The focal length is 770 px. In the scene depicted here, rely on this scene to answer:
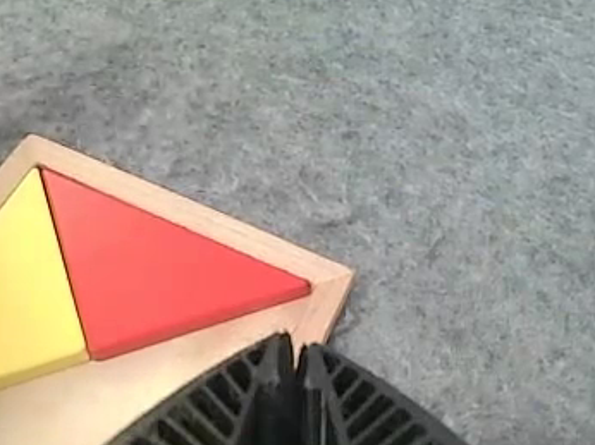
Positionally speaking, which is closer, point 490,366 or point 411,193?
point 490,366

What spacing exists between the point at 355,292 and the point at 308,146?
0.06 metres

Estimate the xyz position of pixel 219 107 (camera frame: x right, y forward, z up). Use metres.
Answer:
(-0.029, 0.291, 0.043)

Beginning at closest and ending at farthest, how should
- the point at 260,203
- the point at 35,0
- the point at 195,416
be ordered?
the point at 195,416
the point at 260,203
the point at 35,0

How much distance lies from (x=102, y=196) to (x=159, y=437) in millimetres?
160

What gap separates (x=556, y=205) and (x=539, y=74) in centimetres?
6.2

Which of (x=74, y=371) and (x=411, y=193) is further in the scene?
(x=411, y=193)

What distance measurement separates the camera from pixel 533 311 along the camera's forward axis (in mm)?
254

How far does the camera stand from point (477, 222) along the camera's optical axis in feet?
0.89

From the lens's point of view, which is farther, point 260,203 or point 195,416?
point 260,203

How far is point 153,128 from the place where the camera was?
0.934ft

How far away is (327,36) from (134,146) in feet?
0.30

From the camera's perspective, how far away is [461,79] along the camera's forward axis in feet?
1.00

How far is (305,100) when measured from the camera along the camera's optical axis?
0.969ft

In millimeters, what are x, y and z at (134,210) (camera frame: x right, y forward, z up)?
(-52, 256, 4)

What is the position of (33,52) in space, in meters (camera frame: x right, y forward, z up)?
(-0.098, 0.300, 0.063)

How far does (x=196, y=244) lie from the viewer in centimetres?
25.0

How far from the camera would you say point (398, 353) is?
0.24 m

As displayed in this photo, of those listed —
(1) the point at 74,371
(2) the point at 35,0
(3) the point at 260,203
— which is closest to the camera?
(1) the point at 74,371

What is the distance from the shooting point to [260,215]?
0.27 m

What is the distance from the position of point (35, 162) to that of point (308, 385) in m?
0.17

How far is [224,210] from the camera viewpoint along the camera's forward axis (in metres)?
0.27
